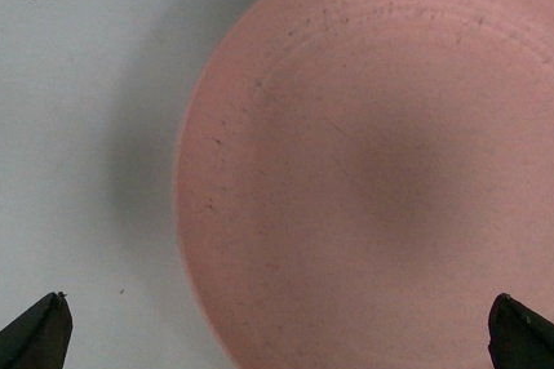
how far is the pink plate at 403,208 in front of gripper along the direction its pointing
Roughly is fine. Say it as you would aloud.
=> Twelve centimetres.
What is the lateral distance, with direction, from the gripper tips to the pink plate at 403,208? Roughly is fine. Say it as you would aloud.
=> Seven centimetres to the right.
